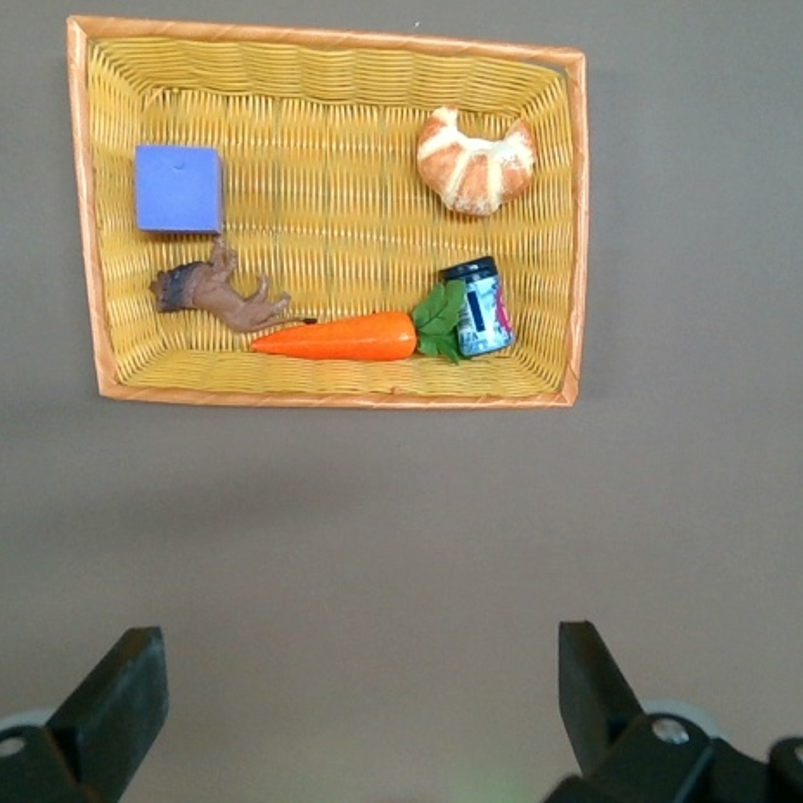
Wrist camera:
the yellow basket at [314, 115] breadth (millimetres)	396
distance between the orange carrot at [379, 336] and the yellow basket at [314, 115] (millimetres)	197
